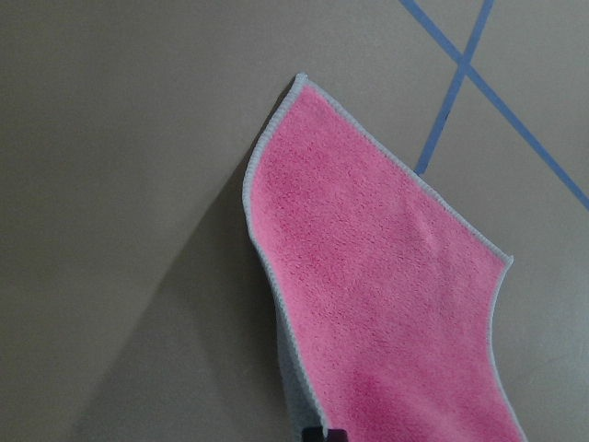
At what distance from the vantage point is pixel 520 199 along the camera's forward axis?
1.274ft

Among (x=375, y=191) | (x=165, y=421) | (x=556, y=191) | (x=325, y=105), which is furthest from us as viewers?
(x=556, y=191)

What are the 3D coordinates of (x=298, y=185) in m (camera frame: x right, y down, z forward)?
(0.003, -0.024, 0.270)

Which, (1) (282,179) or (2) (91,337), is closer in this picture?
(2) (91,337)

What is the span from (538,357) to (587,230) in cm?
14.7

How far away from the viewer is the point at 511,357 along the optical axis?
38.7 cm

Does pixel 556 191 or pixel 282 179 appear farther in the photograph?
pixel 556 191

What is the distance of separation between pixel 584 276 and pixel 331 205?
1.083 feet

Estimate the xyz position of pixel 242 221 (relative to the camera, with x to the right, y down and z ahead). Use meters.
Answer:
(-0.031, -0.001, 0.256)

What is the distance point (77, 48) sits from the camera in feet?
0.70

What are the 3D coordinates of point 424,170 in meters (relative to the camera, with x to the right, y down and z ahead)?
(0.100, -0.040, 0.327)

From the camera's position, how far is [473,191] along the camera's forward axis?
1.168 feet

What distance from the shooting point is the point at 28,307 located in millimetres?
205

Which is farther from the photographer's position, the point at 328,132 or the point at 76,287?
the point at 328,132

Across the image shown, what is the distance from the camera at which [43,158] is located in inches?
8.13

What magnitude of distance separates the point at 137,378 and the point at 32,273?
0.251 ft

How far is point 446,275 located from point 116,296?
243 mm

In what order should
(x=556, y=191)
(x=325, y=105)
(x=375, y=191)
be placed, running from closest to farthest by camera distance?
(x=325, y=105) < (x=375, y=191) < (x=556, y=191)

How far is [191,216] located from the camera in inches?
9.51

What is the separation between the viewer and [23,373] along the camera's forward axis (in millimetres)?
204

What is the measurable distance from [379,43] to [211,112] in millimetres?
138

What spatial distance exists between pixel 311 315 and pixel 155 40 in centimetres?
18.6

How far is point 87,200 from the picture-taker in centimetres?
21.6
